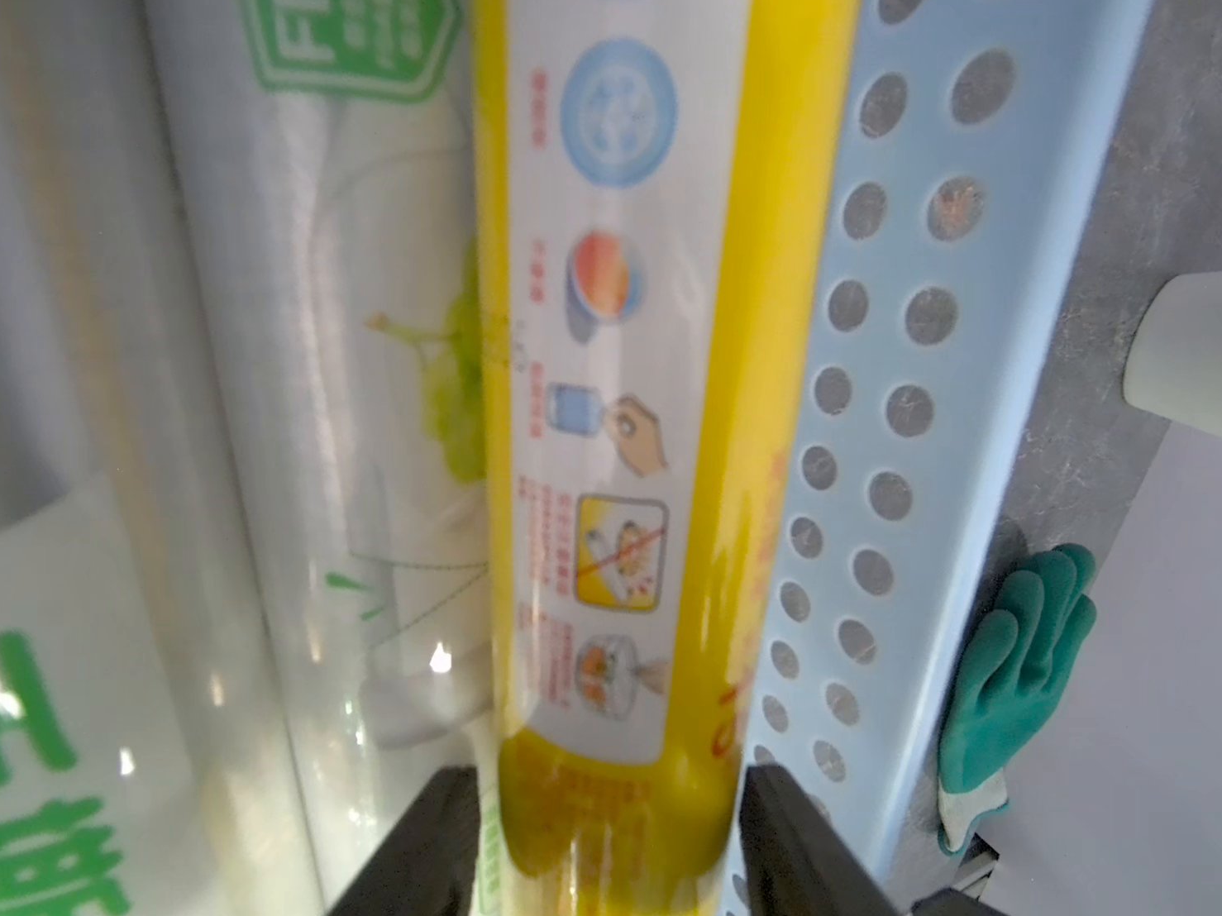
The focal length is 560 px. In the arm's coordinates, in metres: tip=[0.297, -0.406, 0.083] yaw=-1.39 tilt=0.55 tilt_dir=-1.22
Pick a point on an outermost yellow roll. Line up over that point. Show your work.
Outermost yellow roll: pixel (618, 823)
Spot straight below the gripper: (598, 795)
Gap right in the image ~ -0.007 m, ignoring height (the point only appears right of the landing spot because of the viewpoint)
Gap up in the image ~ 0.014 m, ignoring height (the point only appears below the landing spot because of the viewpoint)
Image right, in the arm's axes = (cos(yaw), sin(yaw)) = (cos(-1.39), sin(-1.39)) = (0.180, -0.984)
Image up, in the arm's axes = (-sin(yaw), cos(yaw)) = (0.984, 0.180)
Move = gap right * image right + gap up * image up = -0.007 * (0.180, -0.984) + 0.014 * (0.984, 0.180) = (0.013, 0.009) m
Goal = tip + move = (0.297, -0.406) + (0.013, 0.009) = (0.310, -0.397) m
Length of the move = sqrt(0.013**2 + 0.009**2) = 0.016 m
Lined up before the move (within 0.02 m)? 0.016 < 0.02, so yes
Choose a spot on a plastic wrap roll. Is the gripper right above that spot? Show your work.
Plastic wrap roll: pixel (314, 89)
Spot straight below the gripper: (598, 795)
Gap right in the image ~ -0.026 m
Gap up in the image ~ 0.096 m
Image right, in the arm's axes = (cos(yaw), sin(yaw)) = (cos(-1.39), sin(-1.39)) = (0.180, -0.984)
Image up, in the arm's axes = (-sin(yaw), cos(yaw)) = (0.984, 0.180)
Move = gap right * image right + gap up * image up = -0.026 * (0.180, -0.984) + 0.096 * (0.984, 0.180) = (0.090, 0.043) m
Goal = tip + move = (0.297, -0.406) + (0.090, 0.043) = (0.387, -0.363) m
Length of the move = sqrt(0.090**2 + 0.043**2) = 0.100 m
Lined up (within 0.02 m)? 0.100 >= 0.02, so no
